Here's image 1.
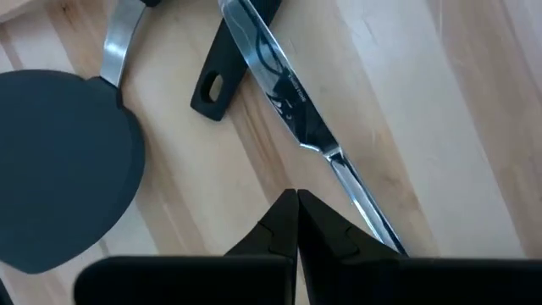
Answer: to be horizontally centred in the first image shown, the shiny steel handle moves left.
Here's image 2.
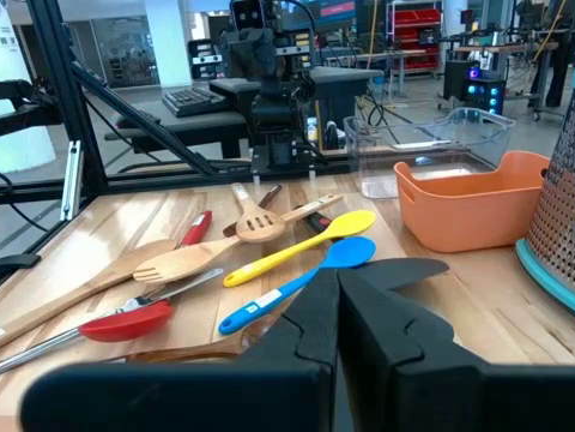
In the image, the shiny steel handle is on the left.
